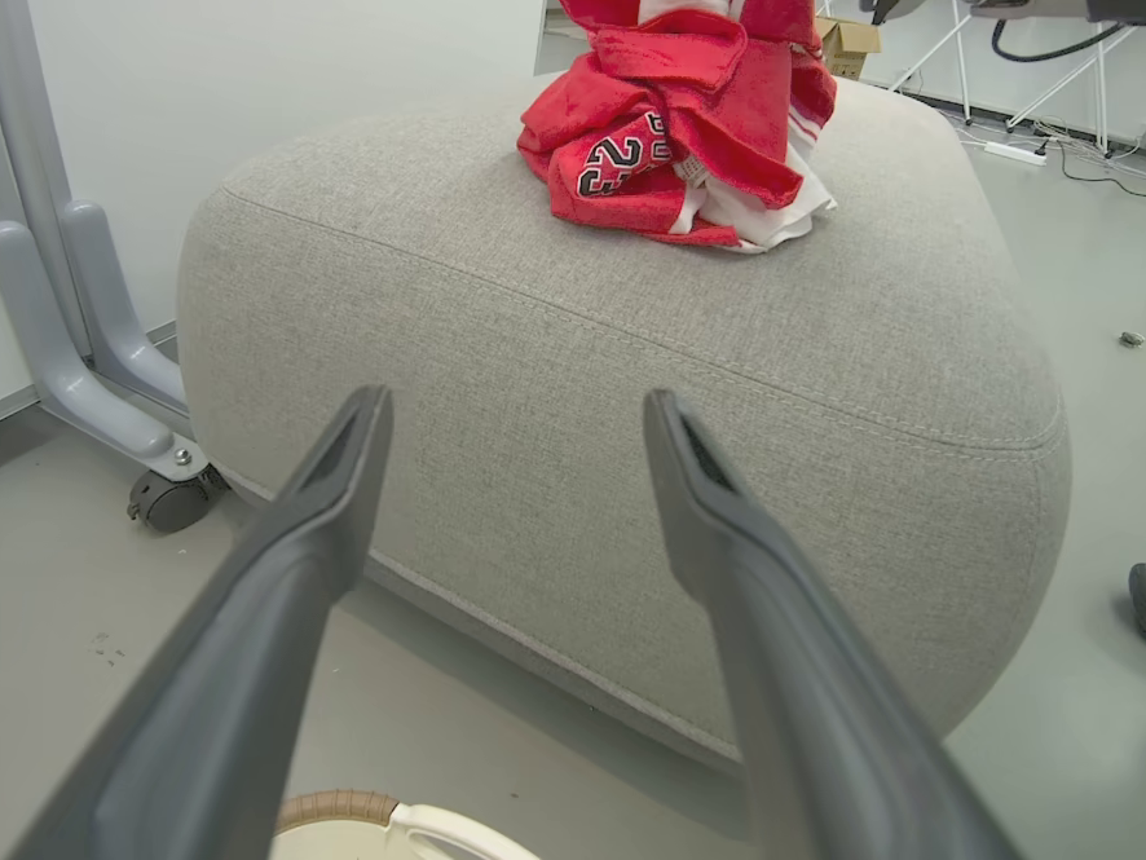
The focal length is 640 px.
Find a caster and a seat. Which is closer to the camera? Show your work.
Caster: pixel (168, 497), depth ≈ 55.5 cm
Seat: pixel (574, 354), depth ≈ 31.4 cm
Depths: 31.4 < 55.5
Closer: seat
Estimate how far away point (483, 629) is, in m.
0.424
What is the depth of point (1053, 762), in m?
0.481
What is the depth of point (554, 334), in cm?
31.9
